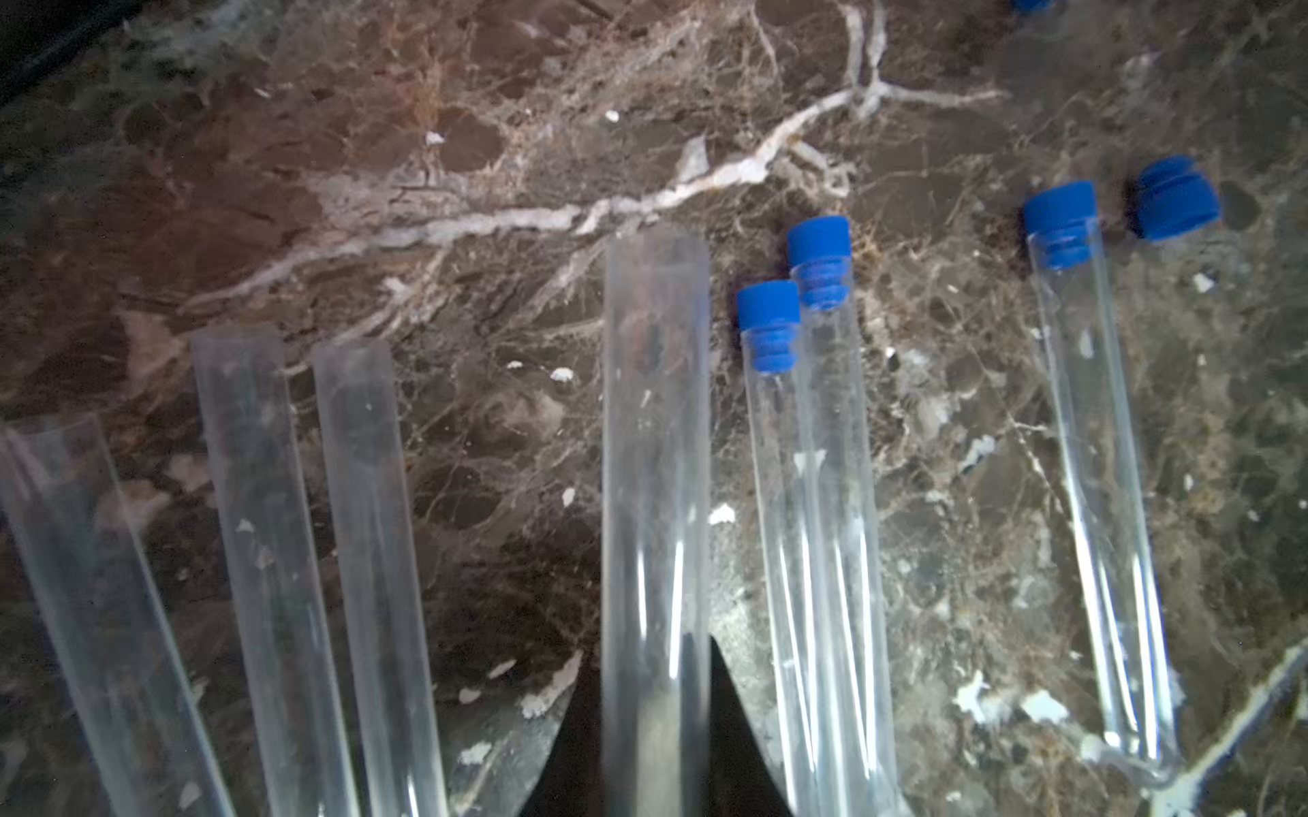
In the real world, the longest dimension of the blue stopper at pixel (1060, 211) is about 2 cm.
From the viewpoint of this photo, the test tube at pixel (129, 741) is 10 cm away.
